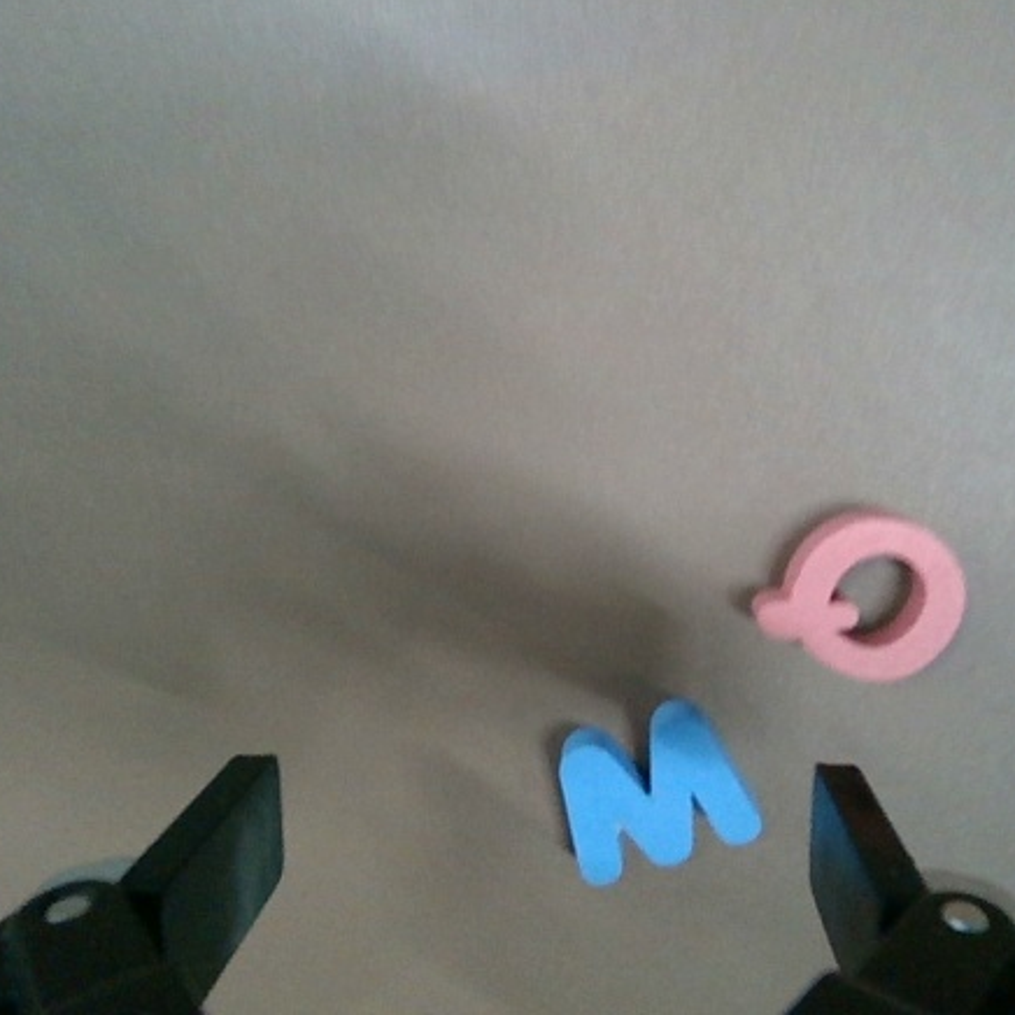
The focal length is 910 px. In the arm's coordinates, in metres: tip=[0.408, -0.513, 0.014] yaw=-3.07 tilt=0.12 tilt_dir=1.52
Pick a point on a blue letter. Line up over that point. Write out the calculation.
Blue letter: pixel (606, 795)
Going straight down, the gripper lands at: (556, 754)
Gap right in the image: about 0.010 m
Gap up in the image: about -0.008 m
Image right, in the arm's axes = (cos(yaw), sin(yaw)) = (cos(-3.07), sin(-3.07)) = (-0.997, -0.072)
Image up, in the arm's axes = (-sin(yaw), cos(yaw)) = (0.072, -0.997)
Move = gap right * image right + gap up * image up = 0.010 * (-0.997, -0.072) + (-0.008) * (0.072, -0.997) = (-0.011, 0.007) m
New position = tip + move = (0.408, -0.513) + (-0.011, 0.007) = (0.397, -0.506) m
Length of the move = sqrt((-0.011)^2 + 0.007^2) = 0.013 m
Lined up to begin with (within 0.02 m)? 0.013 < 0.02, so yes
